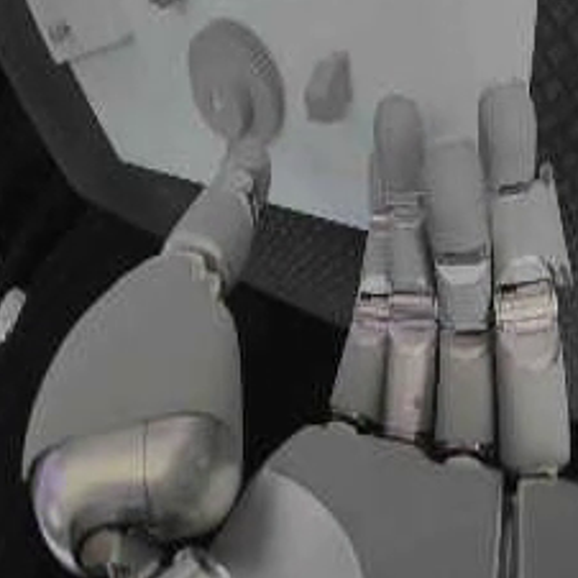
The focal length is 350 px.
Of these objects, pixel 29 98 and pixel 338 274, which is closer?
pixel 338 274

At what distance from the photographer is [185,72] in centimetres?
19.0

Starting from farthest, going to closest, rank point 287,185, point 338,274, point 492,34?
point 338,274 > point 287,185 > point 492,34

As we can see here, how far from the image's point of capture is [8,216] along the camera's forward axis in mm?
919

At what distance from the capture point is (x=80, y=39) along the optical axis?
0.21 m

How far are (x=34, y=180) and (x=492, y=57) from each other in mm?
1306

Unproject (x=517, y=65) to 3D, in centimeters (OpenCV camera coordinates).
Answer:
(7.8, -5.9, 9.1)

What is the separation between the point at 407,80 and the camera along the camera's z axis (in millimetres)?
119

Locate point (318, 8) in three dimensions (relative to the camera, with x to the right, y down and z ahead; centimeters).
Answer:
(1.1, -8.8, 11.8)

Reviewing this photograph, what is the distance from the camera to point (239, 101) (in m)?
0.15

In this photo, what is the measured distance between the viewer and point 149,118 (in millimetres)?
253

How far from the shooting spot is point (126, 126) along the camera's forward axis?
0.928ft

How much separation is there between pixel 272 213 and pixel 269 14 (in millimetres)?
124

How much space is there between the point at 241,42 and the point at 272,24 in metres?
0.02

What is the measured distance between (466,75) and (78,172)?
58.0 cm

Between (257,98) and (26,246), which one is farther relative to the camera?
(26,246)

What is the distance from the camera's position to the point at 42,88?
375mm

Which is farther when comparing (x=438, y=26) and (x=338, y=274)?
(x=338, y=274)

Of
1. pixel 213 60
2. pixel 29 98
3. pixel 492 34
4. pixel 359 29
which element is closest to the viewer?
pixel 492 34

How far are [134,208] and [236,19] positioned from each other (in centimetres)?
33.6

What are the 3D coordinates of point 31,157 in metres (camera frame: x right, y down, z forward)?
(-0.878, -0.322, 0.957)

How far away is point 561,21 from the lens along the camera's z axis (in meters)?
0.07

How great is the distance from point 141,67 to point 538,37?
234 mm
